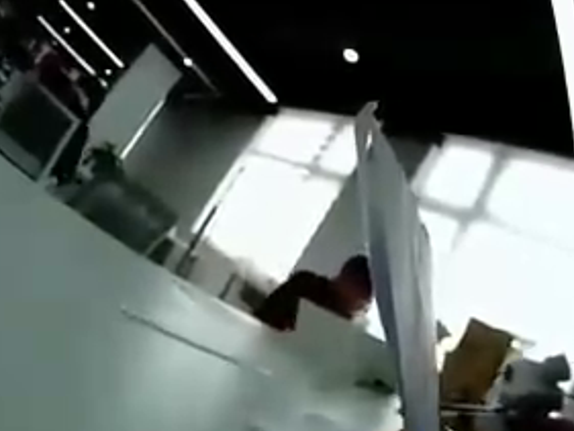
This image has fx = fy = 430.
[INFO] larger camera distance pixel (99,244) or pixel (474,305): pixel (474,305)
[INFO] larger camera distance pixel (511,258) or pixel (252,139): pixel (252,139)
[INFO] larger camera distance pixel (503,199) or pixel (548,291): pixel (503,199)
